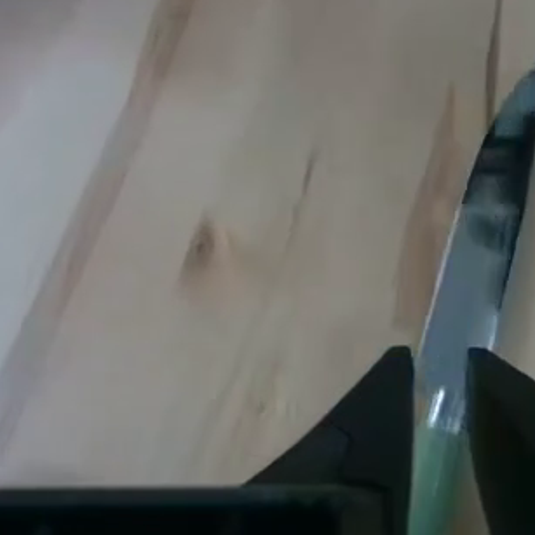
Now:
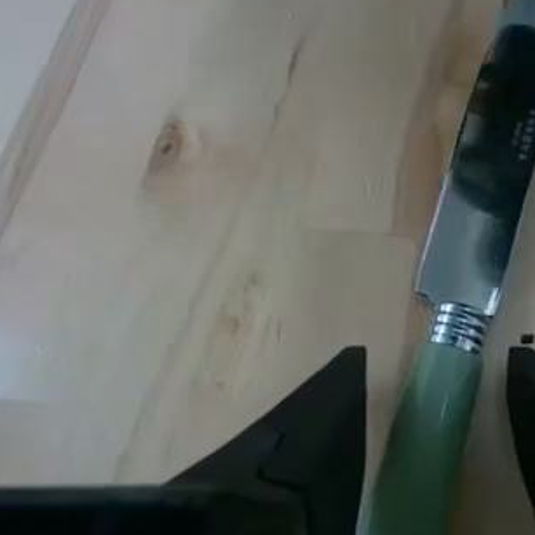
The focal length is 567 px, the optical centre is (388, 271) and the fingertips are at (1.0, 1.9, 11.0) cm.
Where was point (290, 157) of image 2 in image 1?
[306, 257]
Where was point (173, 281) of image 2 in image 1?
[206, 368]
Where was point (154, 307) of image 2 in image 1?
[190, 392]
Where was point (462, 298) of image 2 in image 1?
[454, 378]
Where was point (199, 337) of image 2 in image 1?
[229, 418]
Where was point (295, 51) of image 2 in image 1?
[310, 163]
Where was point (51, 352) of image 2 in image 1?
[100, 431]
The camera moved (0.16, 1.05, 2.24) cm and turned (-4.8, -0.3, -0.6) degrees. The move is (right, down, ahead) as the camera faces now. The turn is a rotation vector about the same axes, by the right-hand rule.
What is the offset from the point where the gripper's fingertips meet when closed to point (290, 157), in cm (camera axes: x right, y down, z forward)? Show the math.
In image 1: (306, 257)
Lens distortion: small
Corrected for the turn = (306, 257) rotated by (4.8, 0.3, 0.6) degrees = (309, 208)
Parallax in y = 208 − 157 = 51 px
Pixels from centre = 208 − 271 = -63 px
Depth = (focal length × move down − pixels from centre × move ahead) / parallax = (567 × 1.05 − (-63) × 2.24) / 51 = (595.35 − (-141.12)) / 51 = 736.47 / 51 = 14.4 cm
Right of the camera = (x − centre x) × depth / focal length = (290 − 388) × 14.4 / 567 = -2.5 cm
Down from the camera = (y − centre y) × depth / focal length = (157 − 271) × 14.4 / 567 = -2.9 cm
From the fingertips = (right, down, depth) − fingertips = (-2.5, -2.9, 14.4) − (1.0, 1.9, 11.0) = (-3.5, -4.8, 3.4) cm
Between the fingers? no
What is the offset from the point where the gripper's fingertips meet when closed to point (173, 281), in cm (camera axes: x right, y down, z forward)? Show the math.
In image 1: (206, 368)
Lens distortion: small
Corrected for the turn = (206, 368) rotated by (4.8, 0.3, 0.6) degrees = (210, 318)
Parallax in x = 210 − 173 = 37 px
Pixels from centre = 210 − 388 = -178 px
Depth = (focal length × move right − pixels from centre × move ahead) / parallax = (567 × 0.16 − (-178) × 2.24) / 37 = (90.72 − (-398.72)) / 37 = 489.44 / 37 = 13.2 cm
Right of the camera = (x − centre x) × depth / focal length = (173 − 388) × 13.2 / 567 = -5.0 cm
Down from the camera = (y − centre y) × depth / focal length = (281 − 271) × 13.2 / 567 = 0.2 cm
From the fingertips = (right, down, depth) − fingertips = (-5.0, 0.2, 13.2) − (1.0, 1.9, 11.0) = (-6.0, -1.7, 2.2) cm
Between the fingers? no
